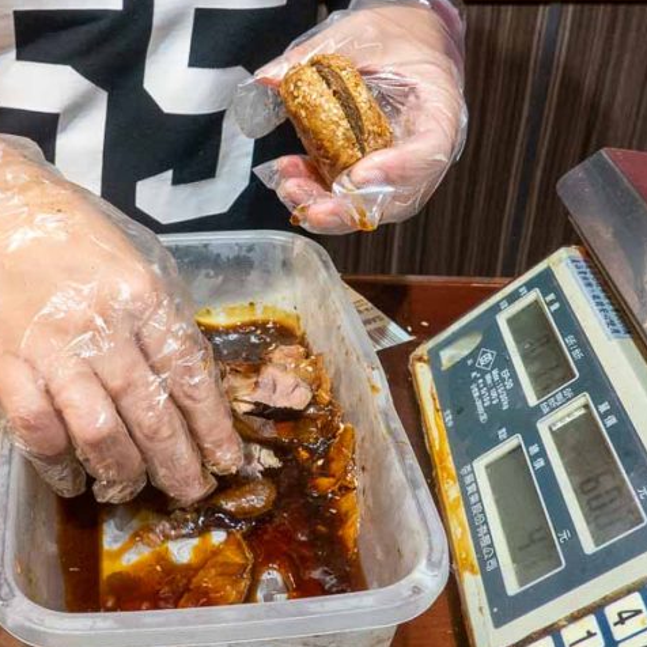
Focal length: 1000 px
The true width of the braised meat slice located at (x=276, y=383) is 0.034 metres.
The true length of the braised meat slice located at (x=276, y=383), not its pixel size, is 0.050 metres.
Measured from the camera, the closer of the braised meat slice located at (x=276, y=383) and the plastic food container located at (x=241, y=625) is the plastic food container.
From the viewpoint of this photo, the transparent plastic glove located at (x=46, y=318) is 0.393 metres away.
